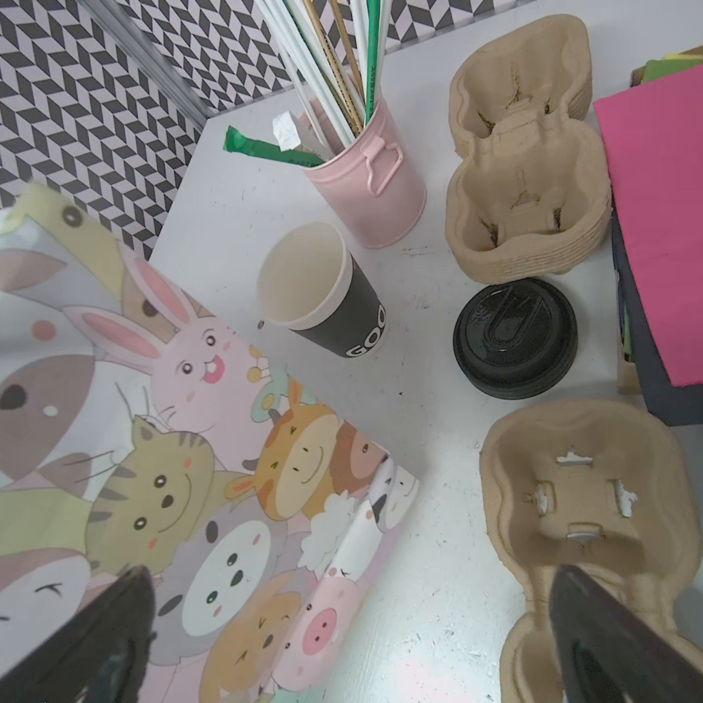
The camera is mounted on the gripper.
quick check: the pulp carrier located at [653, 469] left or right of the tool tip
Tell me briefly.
The pulp carrier located at [653, 469]? right.
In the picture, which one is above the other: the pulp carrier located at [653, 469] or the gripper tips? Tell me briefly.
In the picture, the pulp carrier located at [653, 469] is above the gripper tips.
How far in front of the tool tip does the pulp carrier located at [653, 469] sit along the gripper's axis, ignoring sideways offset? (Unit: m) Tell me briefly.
I'd say 0.105 m.
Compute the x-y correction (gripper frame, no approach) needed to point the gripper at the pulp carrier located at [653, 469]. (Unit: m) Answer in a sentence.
Move the gripper 0.174 m to the right and 0.056 m down.
